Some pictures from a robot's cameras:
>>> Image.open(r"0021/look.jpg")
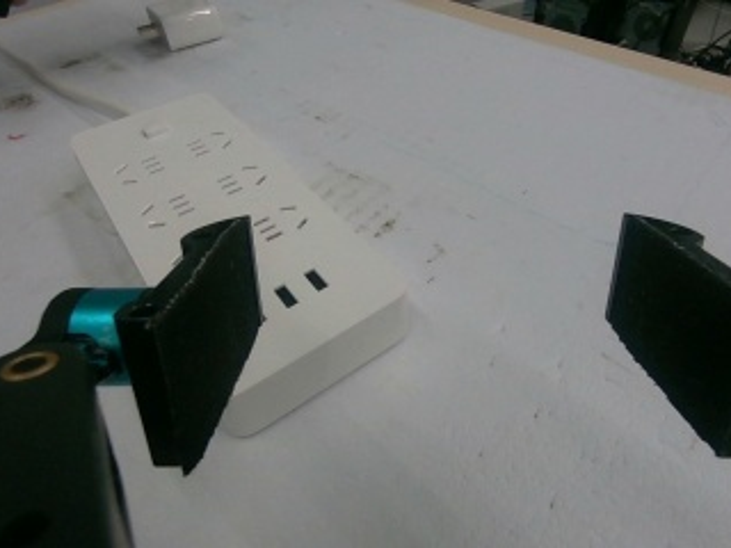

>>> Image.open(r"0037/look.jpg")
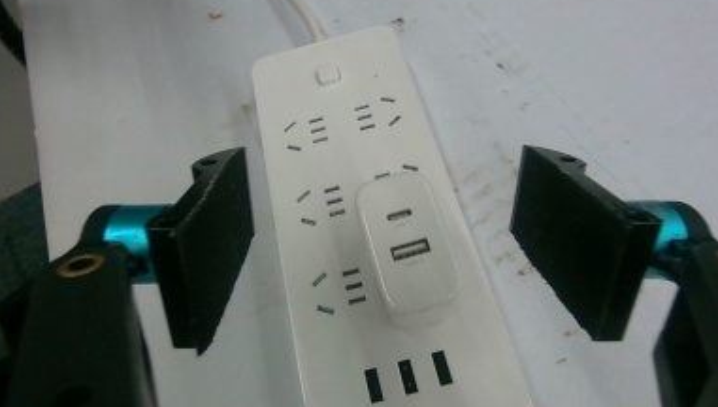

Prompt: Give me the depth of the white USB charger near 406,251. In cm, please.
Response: 18.2 centimetres

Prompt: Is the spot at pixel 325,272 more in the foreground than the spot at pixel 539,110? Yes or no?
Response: Yes

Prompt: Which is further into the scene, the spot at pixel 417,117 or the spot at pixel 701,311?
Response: The spot at pixel 417,117

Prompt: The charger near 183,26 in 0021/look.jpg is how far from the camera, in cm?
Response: 43.5 centimetres

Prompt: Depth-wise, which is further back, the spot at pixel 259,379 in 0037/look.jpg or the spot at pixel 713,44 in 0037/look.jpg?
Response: The spot at pixel 713,44 in 0037/look.jpg

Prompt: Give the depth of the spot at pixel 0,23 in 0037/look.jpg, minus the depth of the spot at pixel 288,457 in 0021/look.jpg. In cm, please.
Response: 14.8 centimetres

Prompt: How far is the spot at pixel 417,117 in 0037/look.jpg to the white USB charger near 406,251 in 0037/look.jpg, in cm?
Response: 7.1 centimetres

